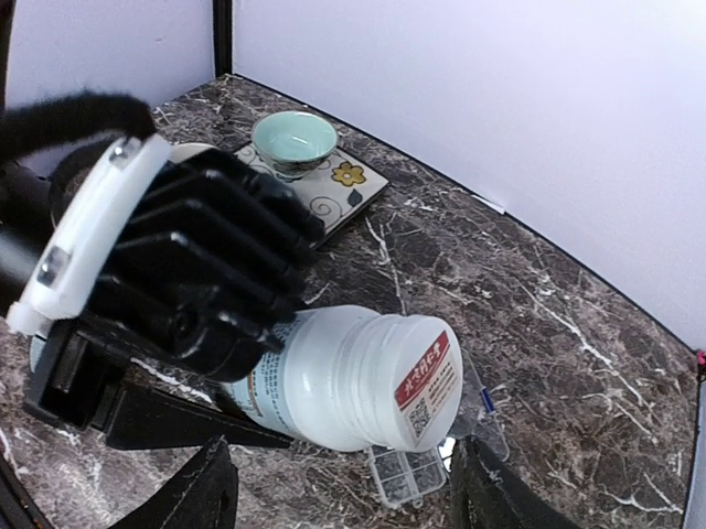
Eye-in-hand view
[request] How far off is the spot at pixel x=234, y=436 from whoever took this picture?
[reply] ~12.7 cm
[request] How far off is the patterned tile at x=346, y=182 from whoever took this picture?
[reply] ~54.0 cm
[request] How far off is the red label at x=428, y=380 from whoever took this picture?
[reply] ~9.8 cm
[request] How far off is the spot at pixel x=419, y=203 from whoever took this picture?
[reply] ~55.4 cm
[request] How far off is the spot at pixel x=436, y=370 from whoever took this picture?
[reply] ~10.1 cm
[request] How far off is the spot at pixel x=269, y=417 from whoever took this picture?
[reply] ~12.2 cm
